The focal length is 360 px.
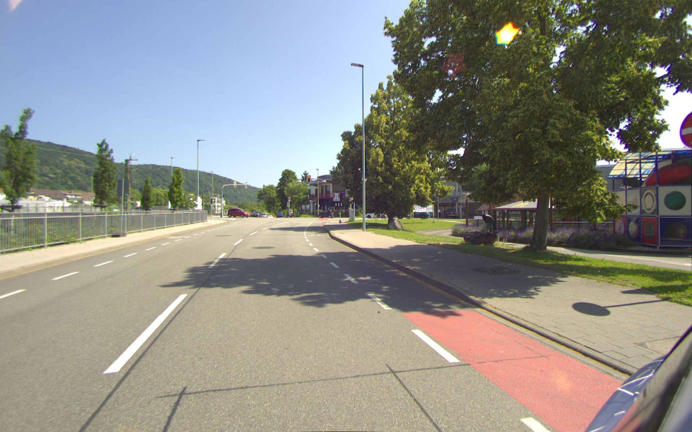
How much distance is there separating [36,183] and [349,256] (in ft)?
43.8

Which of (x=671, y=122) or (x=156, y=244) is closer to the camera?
(x=671, y=122)

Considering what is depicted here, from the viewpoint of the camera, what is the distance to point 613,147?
252 inches

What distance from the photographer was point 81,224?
1608 cm

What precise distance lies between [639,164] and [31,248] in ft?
86.6

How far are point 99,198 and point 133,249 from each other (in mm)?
9499

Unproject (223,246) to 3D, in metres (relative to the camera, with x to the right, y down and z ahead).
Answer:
(-4.77, 1.33, 14.55)

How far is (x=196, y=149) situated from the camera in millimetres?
40746

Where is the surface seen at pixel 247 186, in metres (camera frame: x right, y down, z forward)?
(-16.76, -4.30, 63.59)

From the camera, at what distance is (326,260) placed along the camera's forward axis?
1043cm

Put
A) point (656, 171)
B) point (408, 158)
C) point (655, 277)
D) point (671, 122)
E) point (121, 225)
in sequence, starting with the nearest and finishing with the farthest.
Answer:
point (655, 277) < point (671, 122) < point (656, 171) < point (121, 225) < point (408, 158)

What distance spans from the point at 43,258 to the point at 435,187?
24845mm

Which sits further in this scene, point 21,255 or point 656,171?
point 656,171

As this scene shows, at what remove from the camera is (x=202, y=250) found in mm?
12964

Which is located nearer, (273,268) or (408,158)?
(273,268)

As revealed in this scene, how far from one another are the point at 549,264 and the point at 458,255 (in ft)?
8.58

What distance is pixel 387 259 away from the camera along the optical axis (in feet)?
34.0

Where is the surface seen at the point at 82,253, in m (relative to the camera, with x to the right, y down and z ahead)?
(-8.73, 1.35, 12.07)

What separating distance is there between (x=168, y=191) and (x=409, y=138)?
30.6 metres

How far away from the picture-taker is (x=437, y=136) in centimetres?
1041

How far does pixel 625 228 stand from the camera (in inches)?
678

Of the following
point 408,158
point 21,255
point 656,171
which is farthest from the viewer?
point 408,158

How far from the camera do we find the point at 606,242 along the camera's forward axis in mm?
15585
